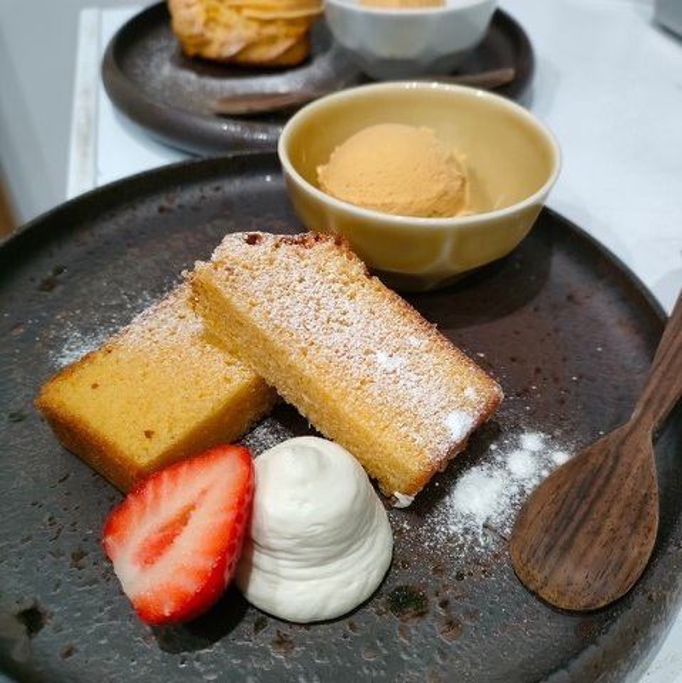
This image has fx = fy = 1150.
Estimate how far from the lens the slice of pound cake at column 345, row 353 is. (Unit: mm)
311 mm
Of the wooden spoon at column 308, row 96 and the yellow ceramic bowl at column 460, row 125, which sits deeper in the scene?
the wooden spoon
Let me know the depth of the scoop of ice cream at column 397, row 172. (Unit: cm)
35.6 cm
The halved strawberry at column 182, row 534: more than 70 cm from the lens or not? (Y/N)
N
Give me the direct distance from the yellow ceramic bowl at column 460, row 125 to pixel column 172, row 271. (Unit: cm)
10.8 cm
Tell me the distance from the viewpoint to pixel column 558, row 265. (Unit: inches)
14.6 in
